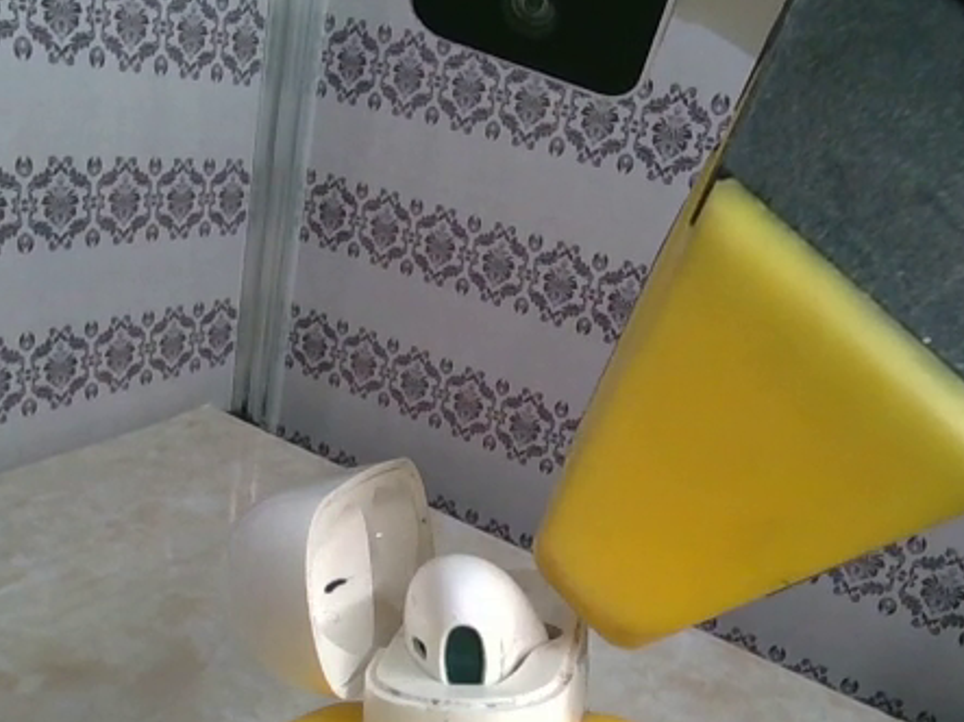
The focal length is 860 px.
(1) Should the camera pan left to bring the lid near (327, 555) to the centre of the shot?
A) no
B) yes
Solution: B
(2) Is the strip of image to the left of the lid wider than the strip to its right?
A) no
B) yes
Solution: A
